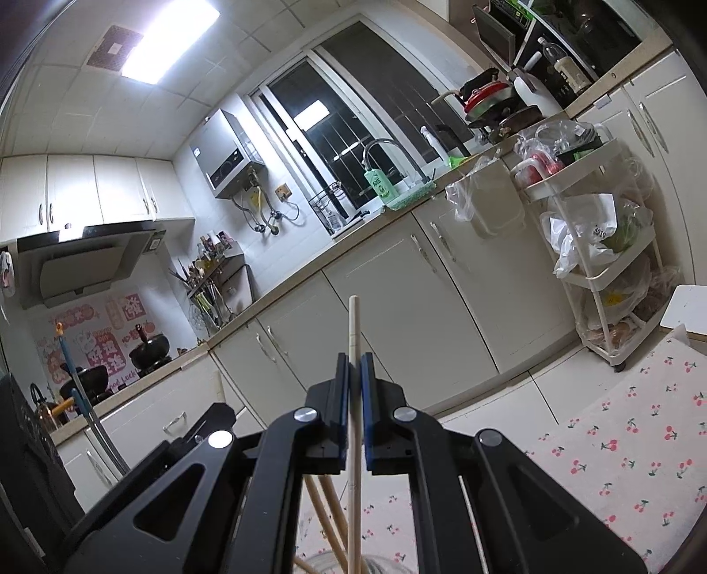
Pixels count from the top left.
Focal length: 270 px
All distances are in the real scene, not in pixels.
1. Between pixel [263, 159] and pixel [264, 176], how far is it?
About 0.12m
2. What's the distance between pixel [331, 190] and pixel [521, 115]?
About 1.14m
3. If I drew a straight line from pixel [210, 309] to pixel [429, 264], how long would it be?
About 1.44m
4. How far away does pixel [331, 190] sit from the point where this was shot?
About 1.54m
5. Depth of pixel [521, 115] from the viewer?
About 0.67m
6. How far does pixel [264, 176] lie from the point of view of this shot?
About 1.52m
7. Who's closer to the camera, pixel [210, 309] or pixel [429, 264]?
Pixel [429, 264]
